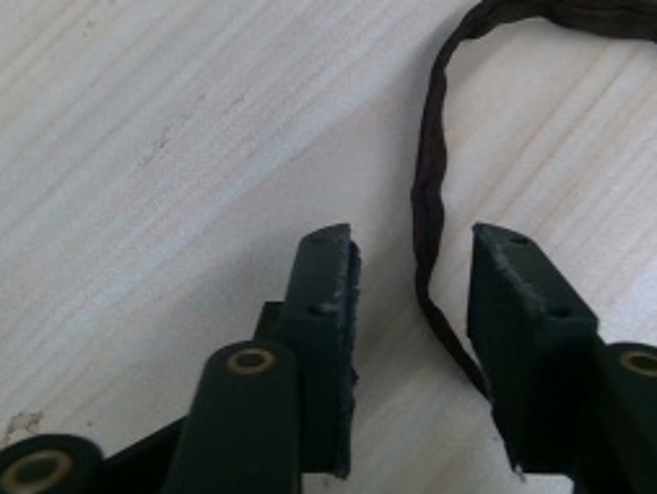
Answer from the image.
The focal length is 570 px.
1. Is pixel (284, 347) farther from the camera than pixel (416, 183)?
No.
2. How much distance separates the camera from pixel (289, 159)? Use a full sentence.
The estimated depth of pixel (289, 159) from the camera is 5.0 in.
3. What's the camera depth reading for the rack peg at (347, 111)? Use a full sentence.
There isn't a rack peg in this view.
